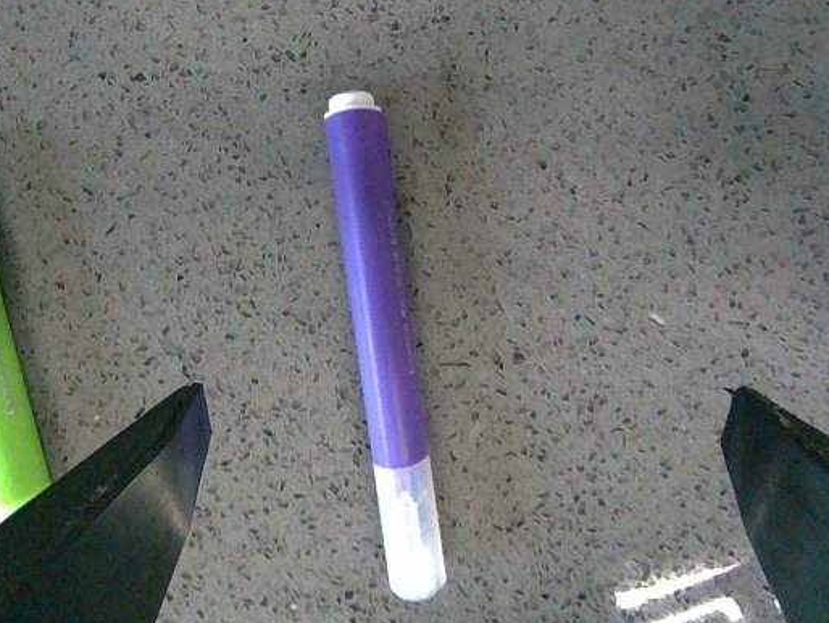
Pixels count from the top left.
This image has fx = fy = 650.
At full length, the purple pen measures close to 13.6 cm.
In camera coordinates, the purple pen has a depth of 16.4 cm.
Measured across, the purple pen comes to 1.5 cm.
